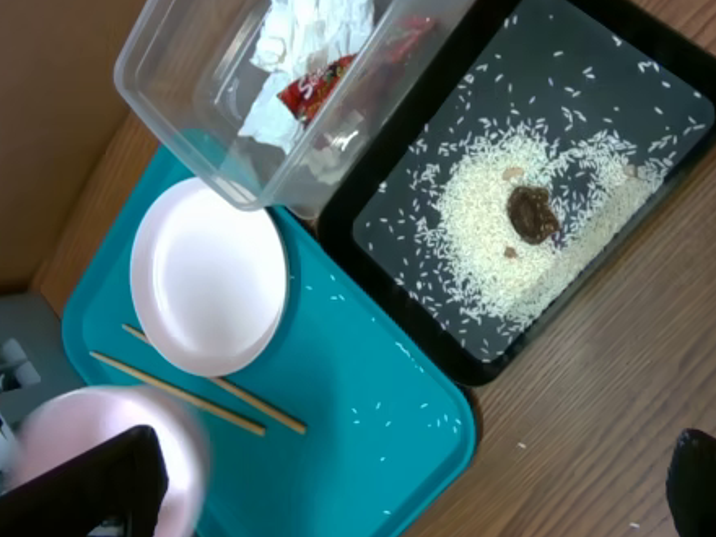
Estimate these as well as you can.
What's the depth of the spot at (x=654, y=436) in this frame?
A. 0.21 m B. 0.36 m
B

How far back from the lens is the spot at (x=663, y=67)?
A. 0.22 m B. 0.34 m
B

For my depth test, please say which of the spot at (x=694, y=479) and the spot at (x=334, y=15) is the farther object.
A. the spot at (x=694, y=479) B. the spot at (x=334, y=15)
B

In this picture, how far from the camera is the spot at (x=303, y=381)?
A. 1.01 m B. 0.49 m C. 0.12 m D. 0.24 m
B

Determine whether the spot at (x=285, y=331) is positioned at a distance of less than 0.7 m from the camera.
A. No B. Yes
B

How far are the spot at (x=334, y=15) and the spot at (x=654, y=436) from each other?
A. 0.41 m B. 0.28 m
A

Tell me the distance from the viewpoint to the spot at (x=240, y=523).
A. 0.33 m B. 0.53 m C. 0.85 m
B

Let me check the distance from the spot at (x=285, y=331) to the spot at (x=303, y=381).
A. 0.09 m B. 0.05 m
B

